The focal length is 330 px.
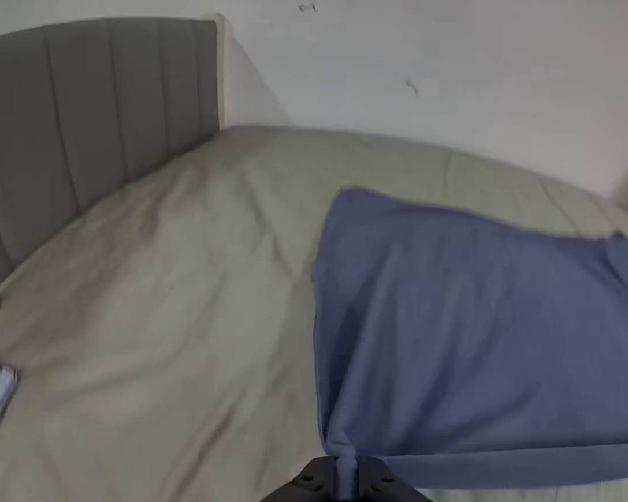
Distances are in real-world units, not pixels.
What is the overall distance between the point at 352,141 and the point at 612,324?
0.76m

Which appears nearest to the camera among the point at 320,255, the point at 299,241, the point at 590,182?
the point at 320,255

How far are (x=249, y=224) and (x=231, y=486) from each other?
33.2 cm

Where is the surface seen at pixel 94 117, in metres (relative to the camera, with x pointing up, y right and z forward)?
(0.261, -0.397, 0.495)

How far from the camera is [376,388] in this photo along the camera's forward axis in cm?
21.9

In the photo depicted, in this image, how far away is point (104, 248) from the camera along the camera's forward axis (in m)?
0.40

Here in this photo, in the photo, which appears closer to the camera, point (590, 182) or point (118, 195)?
point (118, 195)

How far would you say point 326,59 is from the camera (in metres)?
0.92

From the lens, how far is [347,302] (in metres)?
0.30

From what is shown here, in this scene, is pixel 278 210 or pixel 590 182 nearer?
pixel 278 210

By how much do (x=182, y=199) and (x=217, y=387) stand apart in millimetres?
374

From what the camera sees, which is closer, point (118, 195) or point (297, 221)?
point (297, 221)

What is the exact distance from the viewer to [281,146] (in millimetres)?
803

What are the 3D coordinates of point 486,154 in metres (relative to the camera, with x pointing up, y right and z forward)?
(0.336, 0.544, 0.953)

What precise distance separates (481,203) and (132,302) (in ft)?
1.91

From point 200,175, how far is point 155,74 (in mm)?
292

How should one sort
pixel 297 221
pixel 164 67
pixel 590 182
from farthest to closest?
pixel 590 182 → pixel 164 67 → pixel 297 221

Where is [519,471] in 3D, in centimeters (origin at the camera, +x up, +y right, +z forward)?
(-14.3, 13.9, 15.5)

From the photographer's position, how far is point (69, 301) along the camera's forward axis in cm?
30.8

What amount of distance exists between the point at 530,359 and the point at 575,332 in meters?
0.09

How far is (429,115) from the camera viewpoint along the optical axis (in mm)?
941

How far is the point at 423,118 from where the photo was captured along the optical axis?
3.120 ft

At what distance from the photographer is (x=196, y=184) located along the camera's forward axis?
1.887ft
